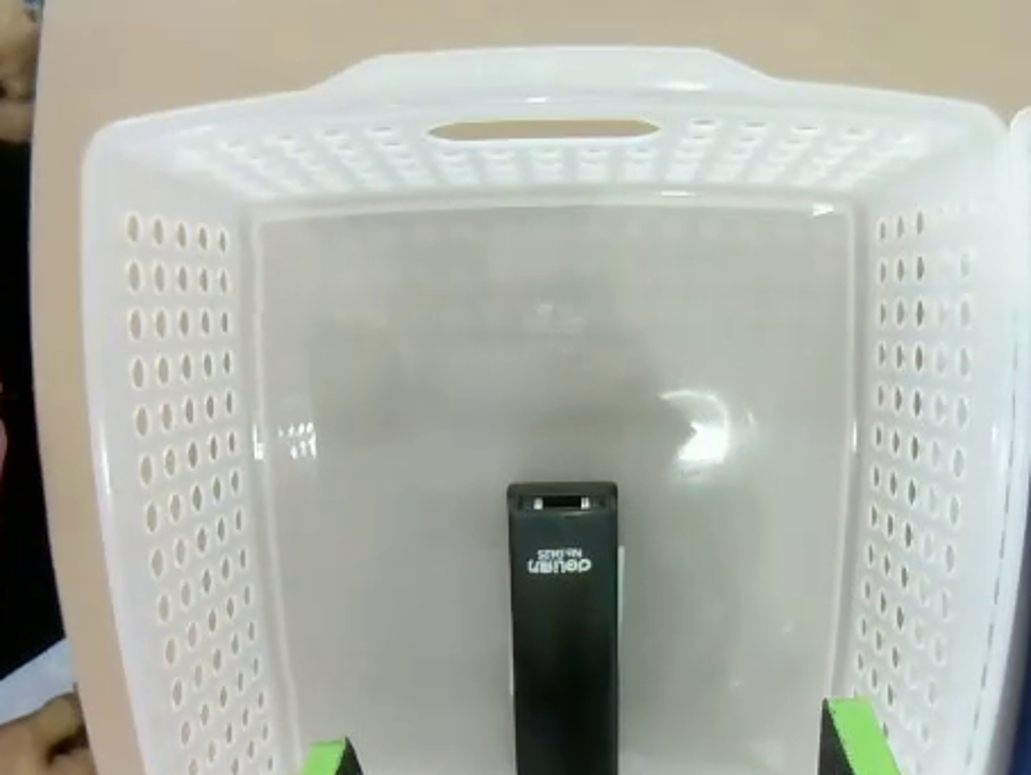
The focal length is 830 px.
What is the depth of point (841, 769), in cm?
12.0
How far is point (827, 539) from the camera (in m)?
0.25
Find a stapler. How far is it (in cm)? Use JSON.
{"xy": [564, 687], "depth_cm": 21.4}
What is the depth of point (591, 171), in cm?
21.2
